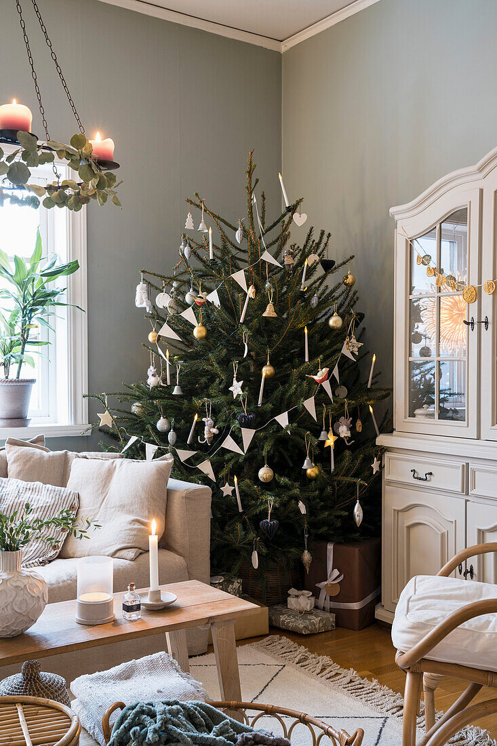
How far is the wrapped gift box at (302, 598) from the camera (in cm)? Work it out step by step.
Opposite edges: (287, 599), (315, 599)
Actual span ≈ 12.3 cm
Span in pixels = 315 - 287 = 28 px
Focal length ≈ 680 px
Distance from the camera = focal length * actual span / span in pixels = 680 * 12.3 / 28 = 298.7 cm
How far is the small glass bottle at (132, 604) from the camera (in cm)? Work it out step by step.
Opposite edges: (131, 582), (131, 620)
Actual span ≈ 9.6 cm
Span in pixels = 620 - 582 = 38 px
Distance from the camera = focal length * actual span / span in pixels = 680 * 9.6 / 38 = 171.8 cm
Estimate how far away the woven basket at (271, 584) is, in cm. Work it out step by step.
Opposite edges: (239, 575), (304, 575)
Actual span ≈ 30.4 cm
Span in pixels = 304 - 239 = 65 px
Distance from the camera = focal length * actual span / span in pixels = 680 * 30.4 / 65 = 318.0 cm
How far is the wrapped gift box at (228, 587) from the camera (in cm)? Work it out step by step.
Opposite edges: (210, 583), (241, 587)
Actual span ≈ 14.0 cm
Span in pixels = sqrt((241 - 210)^2 + (587 - 583)^2) = 31 px
Distance from the camera = focal length * actual span / span in pixels = 680 * 14.0 / 31 = 307.1 cm
